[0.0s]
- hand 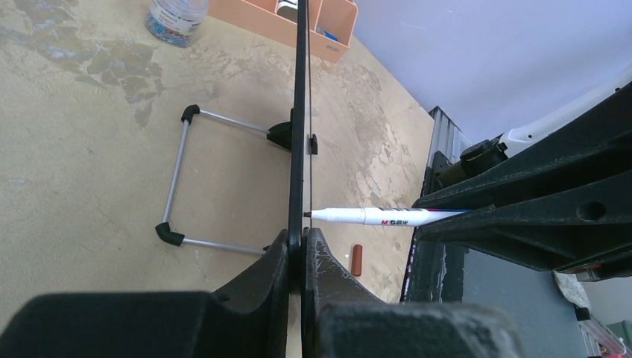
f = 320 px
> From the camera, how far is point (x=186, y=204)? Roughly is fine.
305 mm
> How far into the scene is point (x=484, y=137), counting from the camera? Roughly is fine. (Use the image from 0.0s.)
843 mm
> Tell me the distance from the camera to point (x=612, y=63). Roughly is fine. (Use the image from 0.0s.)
651 mm
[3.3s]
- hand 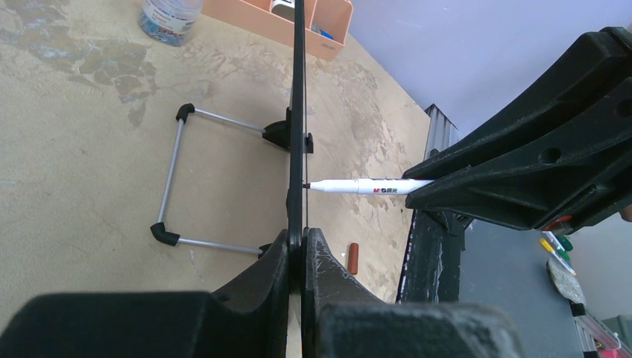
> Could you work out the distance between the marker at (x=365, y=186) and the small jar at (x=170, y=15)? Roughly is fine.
318 mm
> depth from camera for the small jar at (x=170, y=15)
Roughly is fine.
357 mm
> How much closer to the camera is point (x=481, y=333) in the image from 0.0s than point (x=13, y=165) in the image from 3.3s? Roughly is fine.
205 mm
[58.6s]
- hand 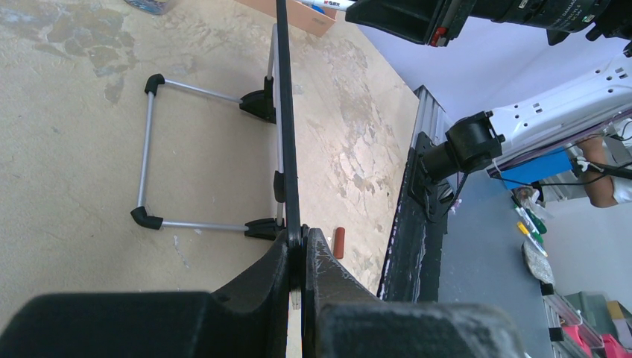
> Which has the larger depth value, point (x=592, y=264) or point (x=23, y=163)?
point (x=592, y=264)
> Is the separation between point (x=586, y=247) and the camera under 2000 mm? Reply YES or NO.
YES
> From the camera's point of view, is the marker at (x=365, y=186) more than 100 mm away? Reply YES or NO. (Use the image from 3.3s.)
YES
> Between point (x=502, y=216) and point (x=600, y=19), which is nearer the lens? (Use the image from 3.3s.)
point (x=502, y=216)
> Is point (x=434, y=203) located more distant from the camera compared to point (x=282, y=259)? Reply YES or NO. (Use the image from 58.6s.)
YES
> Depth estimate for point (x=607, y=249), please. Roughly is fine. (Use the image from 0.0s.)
148 mm
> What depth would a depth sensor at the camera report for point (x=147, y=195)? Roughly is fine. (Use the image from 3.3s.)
288 mm
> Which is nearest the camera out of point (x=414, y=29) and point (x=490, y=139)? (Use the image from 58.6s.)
point (x=414, y=29)
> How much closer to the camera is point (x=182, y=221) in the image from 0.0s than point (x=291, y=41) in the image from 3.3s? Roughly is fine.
250 mm
